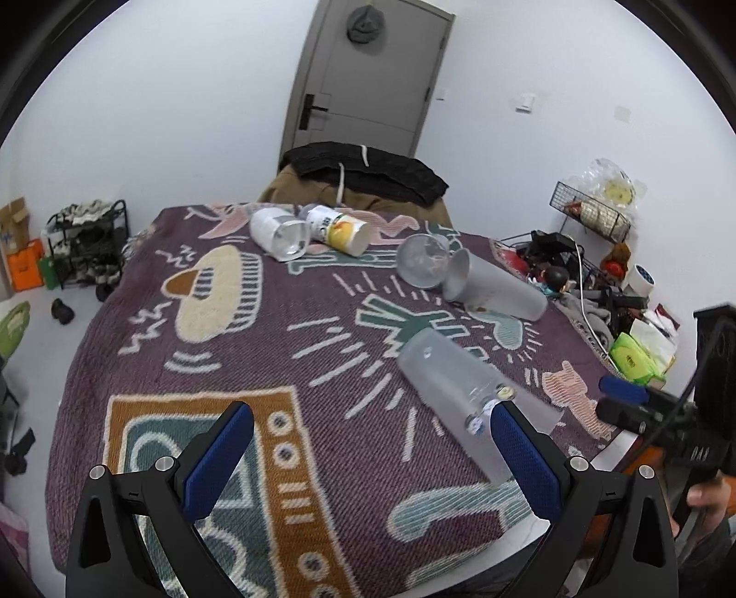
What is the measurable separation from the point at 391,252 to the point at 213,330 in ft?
1.21

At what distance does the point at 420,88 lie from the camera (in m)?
1.40

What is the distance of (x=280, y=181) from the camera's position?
687mm

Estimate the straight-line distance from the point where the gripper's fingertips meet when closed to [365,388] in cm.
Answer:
14.5

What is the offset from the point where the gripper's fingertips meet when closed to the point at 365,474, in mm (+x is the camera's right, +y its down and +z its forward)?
(-3, 88, 70)

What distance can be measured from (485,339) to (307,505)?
32.1 cm

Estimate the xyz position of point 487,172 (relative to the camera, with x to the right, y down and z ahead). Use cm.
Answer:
(57.8, -72.7, 118.3)

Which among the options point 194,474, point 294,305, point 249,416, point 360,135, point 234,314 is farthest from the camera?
point 360,135

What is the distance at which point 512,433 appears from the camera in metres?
0.09

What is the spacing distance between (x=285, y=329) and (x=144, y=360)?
0.541 ft

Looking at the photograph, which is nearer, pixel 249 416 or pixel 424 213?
pixel 249 416

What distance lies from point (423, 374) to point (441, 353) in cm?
2.6

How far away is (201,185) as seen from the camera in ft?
4.50

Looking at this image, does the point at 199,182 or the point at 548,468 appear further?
the point at 199,182

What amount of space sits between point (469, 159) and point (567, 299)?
108.9cm

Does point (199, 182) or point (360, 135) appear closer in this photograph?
point (199, 182)

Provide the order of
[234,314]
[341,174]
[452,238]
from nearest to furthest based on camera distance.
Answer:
[234,314]
[452,238]
[341,174]

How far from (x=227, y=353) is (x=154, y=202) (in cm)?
177.0

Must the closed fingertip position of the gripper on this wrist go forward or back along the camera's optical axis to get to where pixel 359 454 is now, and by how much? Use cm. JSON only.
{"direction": "forward", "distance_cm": 8.3}

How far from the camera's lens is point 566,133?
0.73 metres

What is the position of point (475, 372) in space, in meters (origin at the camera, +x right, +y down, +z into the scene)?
(0.090, 0.045, 0.230)

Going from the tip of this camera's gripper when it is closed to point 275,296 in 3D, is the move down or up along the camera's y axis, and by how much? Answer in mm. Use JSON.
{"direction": "up", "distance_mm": 64}

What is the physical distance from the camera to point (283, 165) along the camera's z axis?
2.412 feet

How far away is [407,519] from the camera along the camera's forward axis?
0.17 m

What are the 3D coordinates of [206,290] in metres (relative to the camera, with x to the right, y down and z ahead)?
(-0.215, -0.039, 0.325)

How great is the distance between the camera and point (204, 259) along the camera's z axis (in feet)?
1.25

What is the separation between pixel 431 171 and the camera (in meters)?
0.77
